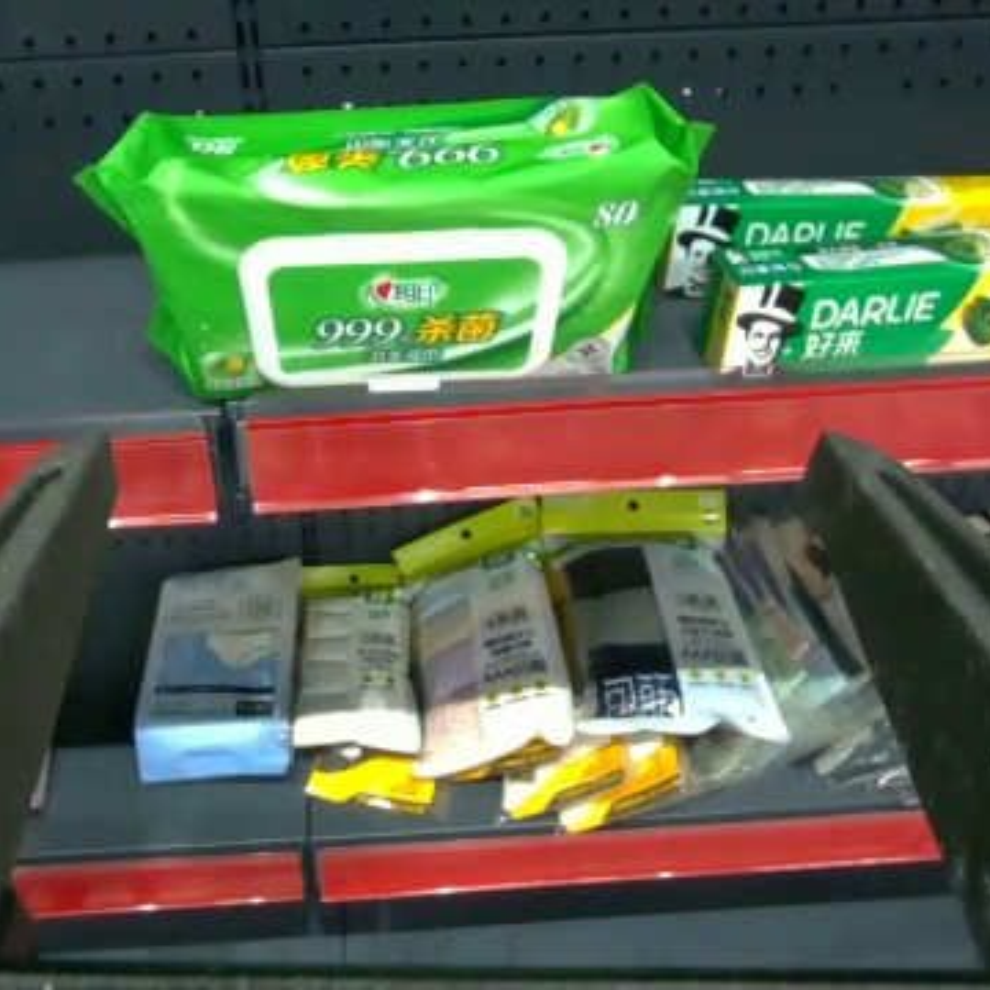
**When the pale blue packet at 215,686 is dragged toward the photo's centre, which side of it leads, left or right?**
right

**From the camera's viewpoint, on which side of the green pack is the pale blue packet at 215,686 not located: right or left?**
right

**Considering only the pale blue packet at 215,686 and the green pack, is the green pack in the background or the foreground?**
the foreground

